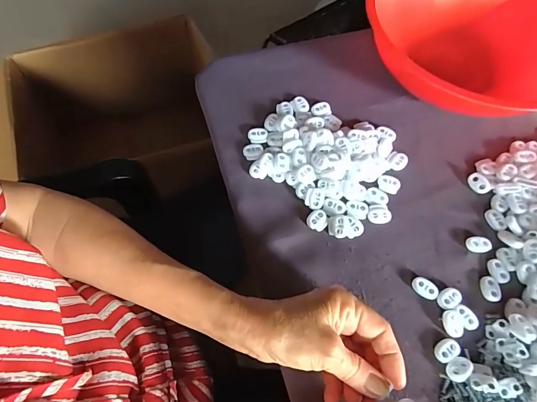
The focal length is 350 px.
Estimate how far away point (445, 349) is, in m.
0.291
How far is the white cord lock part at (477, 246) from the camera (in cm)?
33.1
